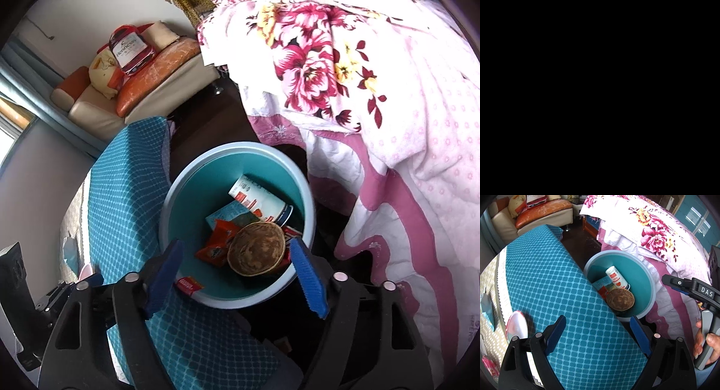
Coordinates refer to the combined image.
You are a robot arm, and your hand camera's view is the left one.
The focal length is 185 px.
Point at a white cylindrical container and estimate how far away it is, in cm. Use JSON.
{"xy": [261, 201], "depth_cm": 31.5}
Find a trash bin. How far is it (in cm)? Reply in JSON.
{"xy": [240, 156], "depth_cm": 29.0}
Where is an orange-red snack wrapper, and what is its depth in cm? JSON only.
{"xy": [218, 243], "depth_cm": 33.1}
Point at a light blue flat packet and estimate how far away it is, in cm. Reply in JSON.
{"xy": [228, 215], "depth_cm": 35.5}
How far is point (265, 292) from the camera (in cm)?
18.2
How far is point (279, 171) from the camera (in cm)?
26.6
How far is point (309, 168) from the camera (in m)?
0.344
